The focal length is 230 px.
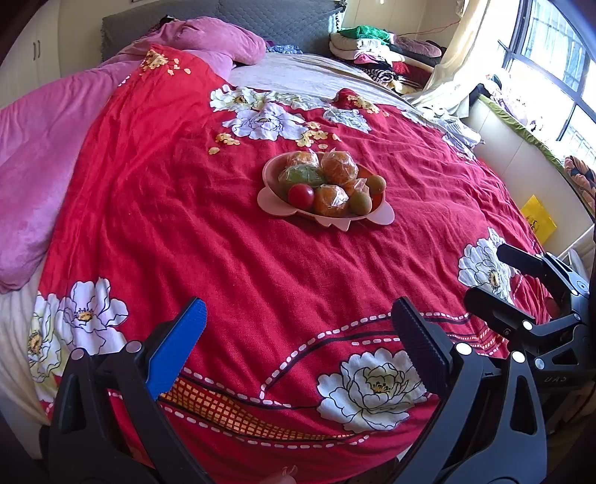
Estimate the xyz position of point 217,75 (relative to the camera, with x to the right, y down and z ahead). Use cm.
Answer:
(-19.4, -39.1, 42.6)

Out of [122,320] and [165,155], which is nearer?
[122,320]

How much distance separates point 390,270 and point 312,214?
0.328ft

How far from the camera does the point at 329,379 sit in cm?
15.3

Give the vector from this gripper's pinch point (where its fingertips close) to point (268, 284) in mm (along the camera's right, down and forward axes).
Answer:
(-25, 4, 60)

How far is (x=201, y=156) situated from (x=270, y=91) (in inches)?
14.07

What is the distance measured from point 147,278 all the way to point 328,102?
0.584 meters

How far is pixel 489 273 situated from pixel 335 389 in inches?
9.82

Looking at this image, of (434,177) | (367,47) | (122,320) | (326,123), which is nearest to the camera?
(122,320)

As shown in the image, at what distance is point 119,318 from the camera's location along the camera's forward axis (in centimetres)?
14.3

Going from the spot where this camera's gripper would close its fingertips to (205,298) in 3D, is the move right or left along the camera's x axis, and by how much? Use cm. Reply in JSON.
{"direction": "left", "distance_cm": 7.4}

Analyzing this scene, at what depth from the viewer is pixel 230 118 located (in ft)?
1.238

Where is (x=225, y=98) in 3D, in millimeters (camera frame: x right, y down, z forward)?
(-164, -318, 434)

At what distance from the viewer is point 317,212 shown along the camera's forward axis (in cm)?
23.7

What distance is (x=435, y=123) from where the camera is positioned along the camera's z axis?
0.543 metres

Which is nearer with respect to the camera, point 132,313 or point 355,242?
point 132,313

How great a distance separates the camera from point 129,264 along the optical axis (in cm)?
17.6

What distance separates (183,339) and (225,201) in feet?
0.595

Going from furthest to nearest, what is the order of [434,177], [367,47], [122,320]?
[367,47], [434,177], [122,320]

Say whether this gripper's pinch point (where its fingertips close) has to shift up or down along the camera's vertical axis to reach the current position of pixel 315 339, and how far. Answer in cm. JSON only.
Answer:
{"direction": "down", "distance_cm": 4.6}

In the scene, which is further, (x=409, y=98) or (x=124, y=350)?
(x=409, y=98)

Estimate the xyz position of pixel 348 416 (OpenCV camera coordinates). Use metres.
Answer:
(0.039, 0.139, 0.135)

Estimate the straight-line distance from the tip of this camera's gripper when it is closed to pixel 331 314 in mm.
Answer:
72

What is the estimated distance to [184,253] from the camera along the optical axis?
0.193 m

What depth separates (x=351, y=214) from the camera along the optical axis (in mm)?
244

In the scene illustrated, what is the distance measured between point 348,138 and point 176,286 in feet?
1.153

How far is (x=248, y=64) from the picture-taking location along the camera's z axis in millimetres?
840
